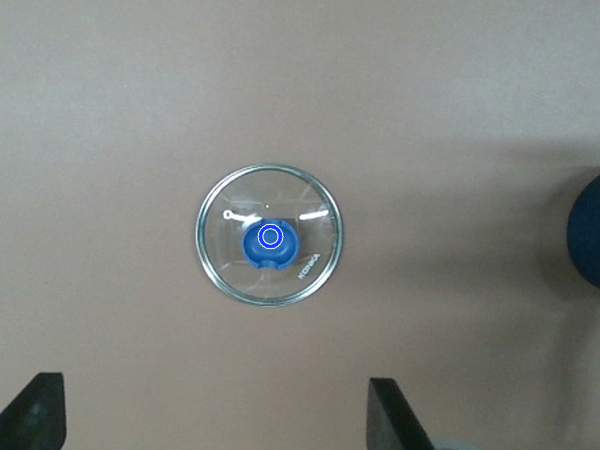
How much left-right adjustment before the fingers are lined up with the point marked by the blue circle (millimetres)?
32 mm to the right
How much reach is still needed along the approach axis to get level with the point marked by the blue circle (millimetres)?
380 mm
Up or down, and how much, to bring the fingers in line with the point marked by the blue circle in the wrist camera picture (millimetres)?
5 mm up
